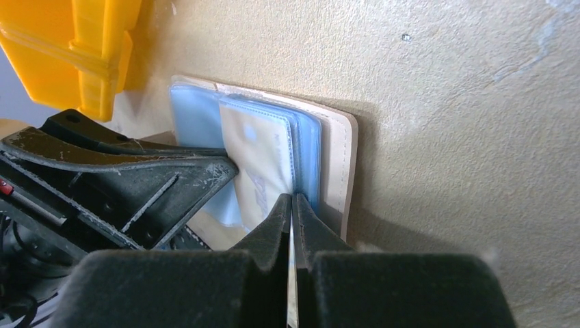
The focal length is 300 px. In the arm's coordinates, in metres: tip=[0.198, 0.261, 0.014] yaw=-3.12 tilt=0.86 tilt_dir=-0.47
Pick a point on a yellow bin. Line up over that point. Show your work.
Yellow bin: pixel (65, 39)
Going straight down, the gripper lands at: (305, 191)
Gap right in the picture ~ -0.181 m
Gap up in the picture ~ 0.064 m
Picture right, in the arm's axes = (cos(yaw), sin(yaw)) = (cos(-3.12), sin(-3.12)) = (-1.000, -0.022)
Picture up, in the arm's axes = (-sin(yaw), cos(yaw)) = (0.022, -1.000)
Move = gap right * picture right + gap up * picture up = -0.181 * (-1.000, -0.022) + 0.064 * (0.022, -1.000) = (0.182, -0.060) m
Goal = tip + move = (0.198, 0.261) + (0.182, -0.060) = (0.380, 0.201) m
Distance to move = sqrt(0.182**2 + (-0.060)**2) = 0.192 m
Already lined up (within 0.02 m)? 0.192 >= 0.02, so no
